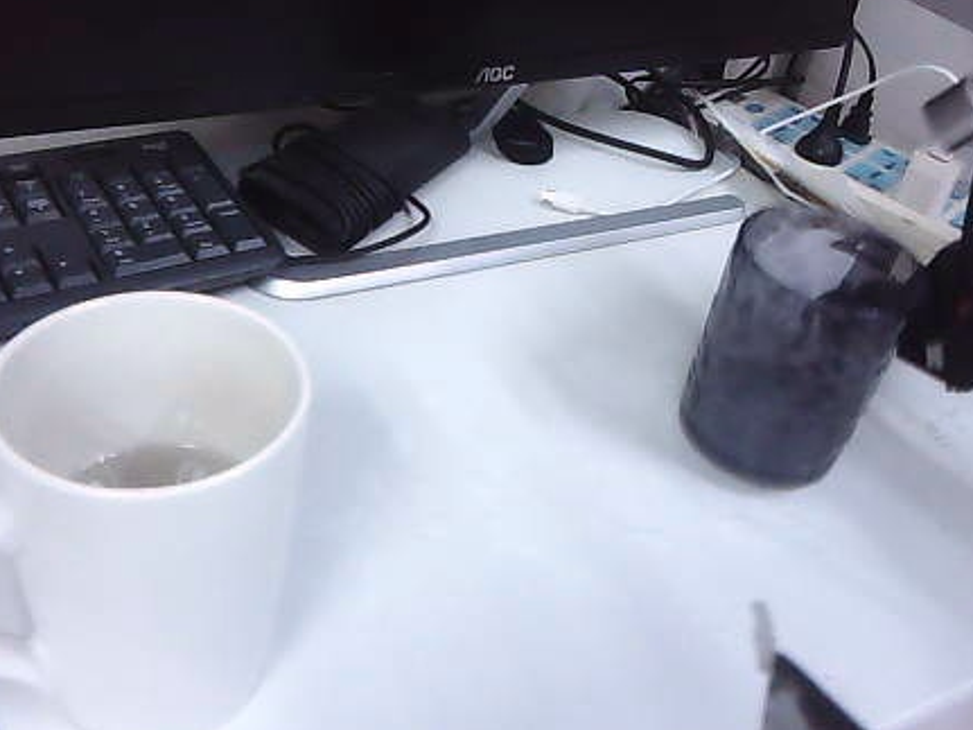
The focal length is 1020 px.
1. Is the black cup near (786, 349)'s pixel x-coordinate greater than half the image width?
yes
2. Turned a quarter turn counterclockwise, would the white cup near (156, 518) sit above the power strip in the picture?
no
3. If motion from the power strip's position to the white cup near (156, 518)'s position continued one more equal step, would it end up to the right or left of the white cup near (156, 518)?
left
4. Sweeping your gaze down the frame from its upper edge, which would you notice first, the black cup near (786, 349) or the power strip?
the power strip
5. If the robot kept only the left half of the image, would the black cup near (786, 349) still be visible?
no
